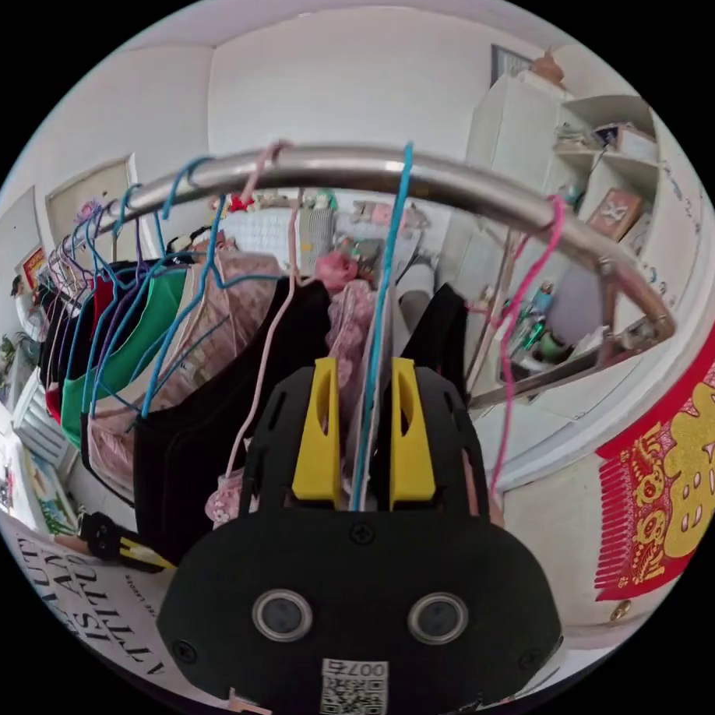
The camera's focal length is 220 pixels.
Query: Given the point at (252, 321) and the point at (185, 348), return the one closer to the camera.
A: the point at (185, 348) B: the point at (252, 321)
Result: A
Query: What is the distance between the camera and the point at (289, 473)?
A: 6.1 centimeters B: 13.2 centimeters
Result: A
Query: Looking at this photo, what's the depth of the point at (297, 456)?
A: 14.6 centimeters B: 6.7 centimeters
Result: B
